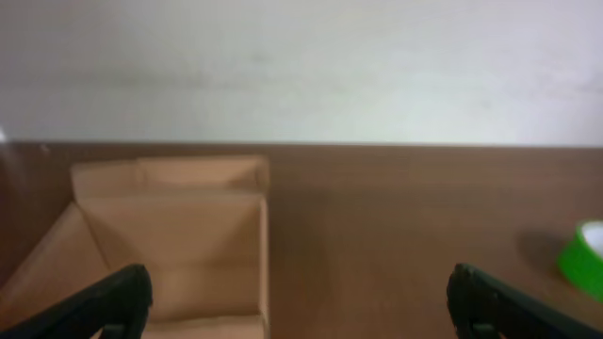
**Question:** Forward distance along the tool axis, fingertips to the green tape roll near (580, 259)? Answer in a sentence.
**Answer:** In the pointing direction, the distance still to close between the jaws and the green tape roll near (580, 259) is 21.2 centimeters.

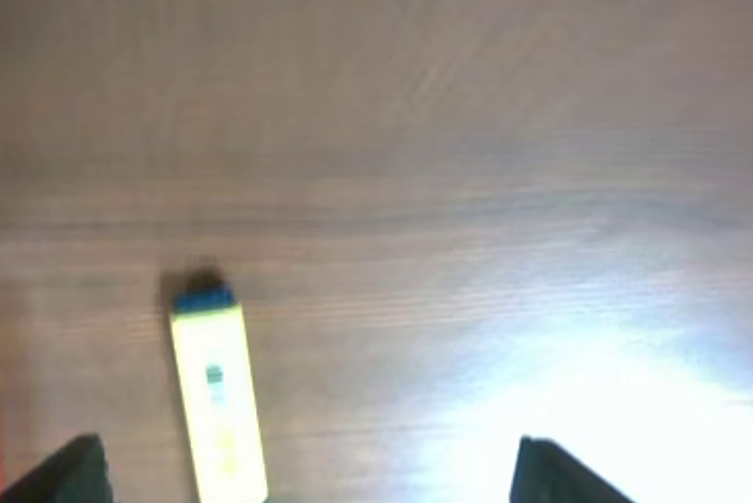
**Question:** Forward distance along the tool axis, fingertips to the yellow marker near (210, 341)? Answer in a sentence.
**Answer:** In the pointing direction, the distance still to close between the jaws and the yellow marker near (210, 341) is 13.0 centimeters.

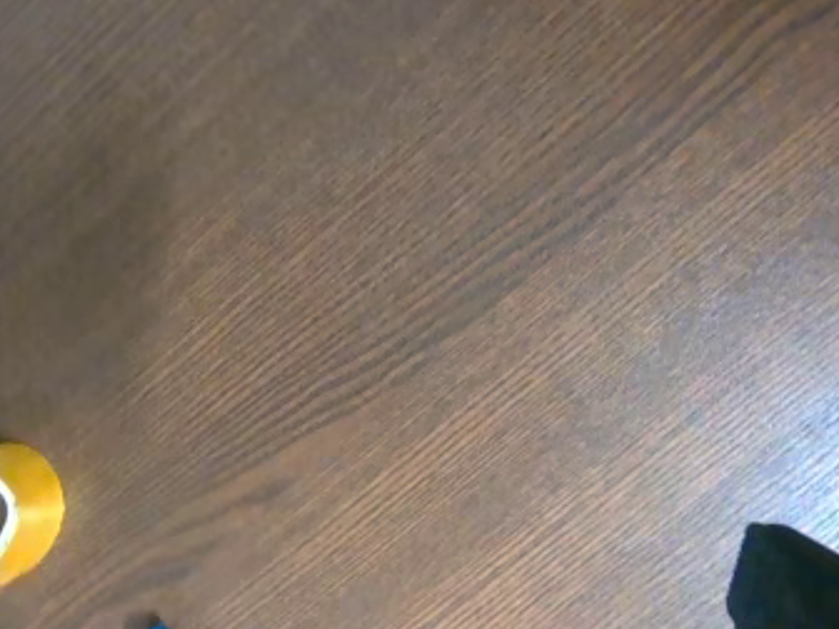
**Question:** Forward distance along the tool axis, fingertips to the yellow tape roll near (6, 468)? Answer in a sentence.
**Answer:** In the pointing direction, the distance still to close between the jaws and the yellow tape roll near (6, 468) is 18.5 centimeters.

